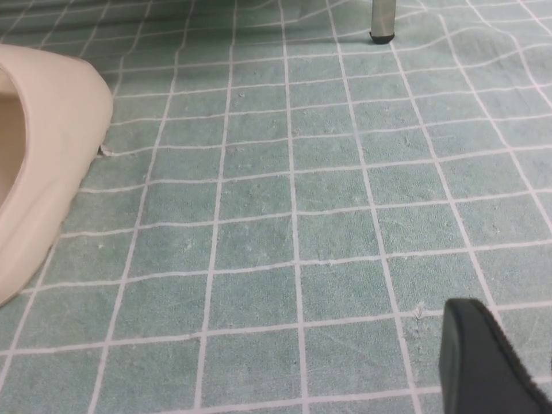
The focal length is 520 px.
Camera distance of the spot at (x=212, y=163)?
38.3 centimeters
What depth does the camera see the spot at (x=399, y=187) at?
33.3 centimeters
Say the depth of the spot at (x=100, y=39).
59.2 centimeters
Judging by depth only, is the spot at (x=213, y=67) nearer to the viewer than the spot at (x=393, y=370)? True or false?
False
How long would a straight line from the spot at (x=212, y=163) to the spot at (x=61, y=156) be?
10.2 centimeters
